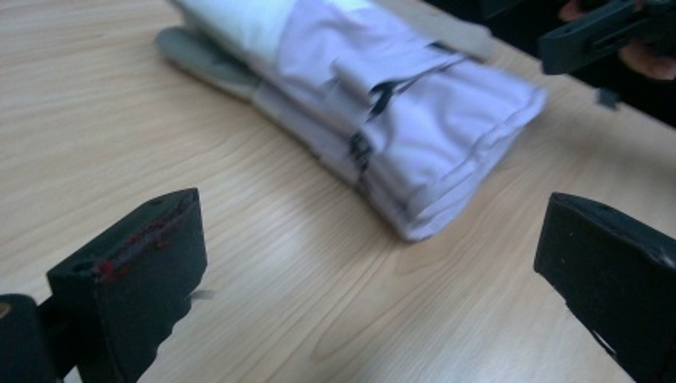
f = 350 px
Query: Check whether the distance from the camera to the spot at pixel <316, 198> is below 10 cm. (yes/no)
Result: no
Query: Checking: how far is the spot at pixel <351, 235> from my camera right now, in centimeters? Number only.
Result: 18.4
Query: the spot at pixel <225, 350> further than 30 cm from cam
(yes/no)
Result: no
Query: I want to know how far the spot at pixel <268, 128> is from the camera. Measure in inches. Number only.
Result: 9.0
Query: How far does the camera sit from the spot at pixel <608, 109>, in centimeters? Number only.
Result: 35.1
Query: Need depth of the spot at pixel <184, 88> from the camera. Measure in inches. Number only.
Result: 9.5
